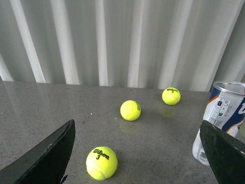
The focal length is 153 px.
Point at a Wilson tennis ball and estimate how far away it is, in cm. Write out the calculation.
Location: (101, 162)
Endpoints: (85, 163), (117, 163)
Apparent span = 117 - 85 = 32 px
Real span: about 6.8 cm
Depth = focal length * real span / apparent span = 153 * 6.8 / 32 = 32.5 cm
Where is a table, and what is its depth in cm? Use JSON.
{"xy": [45, 107], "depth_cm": 55.0}
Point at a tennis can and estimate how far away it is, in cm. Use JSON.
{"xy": [222, 114], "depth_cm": 30.7}
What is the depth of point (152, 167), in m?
0.37
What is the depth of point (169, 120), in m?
0.53
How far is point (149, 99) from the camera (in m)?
0.64
